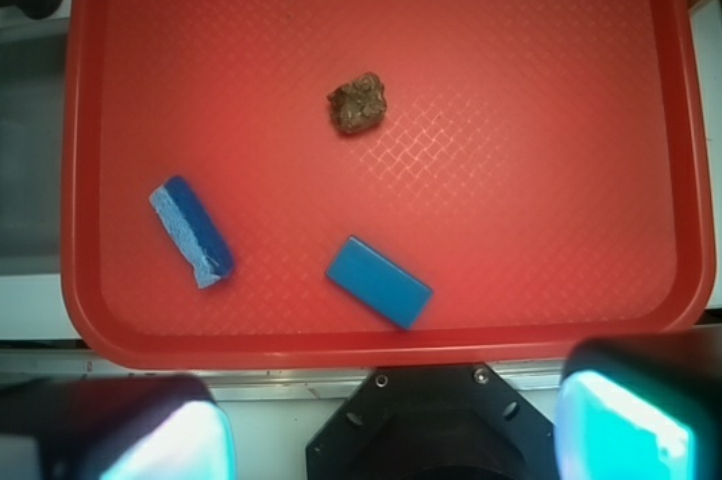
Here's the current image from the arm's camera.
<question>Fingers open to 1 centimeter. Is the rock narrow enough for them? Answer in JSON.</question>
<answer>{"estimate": false}</answer>
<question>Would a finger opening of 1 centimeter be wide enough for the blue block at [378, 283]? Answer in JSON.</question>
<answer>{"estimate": false}</answer>
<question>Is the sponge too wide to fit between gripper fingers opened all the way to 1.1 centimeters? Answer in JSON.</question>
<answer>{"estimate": true}</answer>
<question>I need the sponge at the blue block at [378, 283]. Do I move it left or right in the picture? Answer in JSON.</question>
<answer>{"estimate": "right"}</answer>
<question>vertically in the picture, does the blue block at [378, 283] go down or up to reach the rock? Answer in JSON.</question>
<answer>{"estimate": "up"}</answer>
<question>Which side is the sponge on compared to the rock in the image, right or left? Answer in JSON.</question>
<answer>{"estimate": "left"}</answer>
